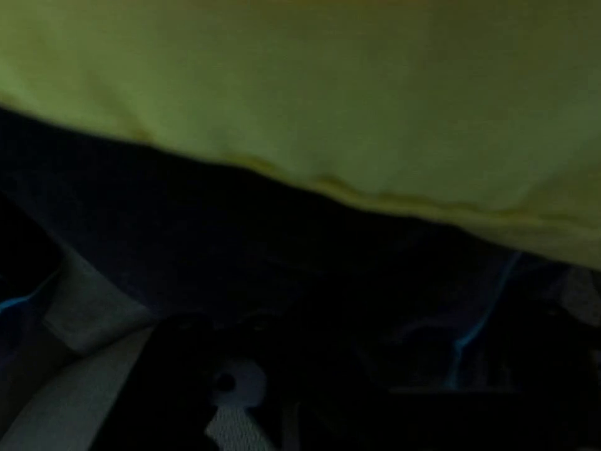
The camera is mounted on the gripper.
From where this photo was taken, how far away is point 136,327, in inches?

Around 19.3 in.

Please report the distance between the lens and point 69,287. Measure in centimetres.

Around 48.3 cm.

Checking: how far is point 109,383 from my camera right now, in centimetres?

Around 38.8 cm.

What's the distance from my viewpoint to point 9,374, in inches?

Around 19.9 in.

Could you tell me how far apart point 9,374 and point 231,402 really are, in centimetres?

Around 50.0 cm.

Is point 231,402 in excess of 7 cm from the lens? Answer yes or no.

Yes.

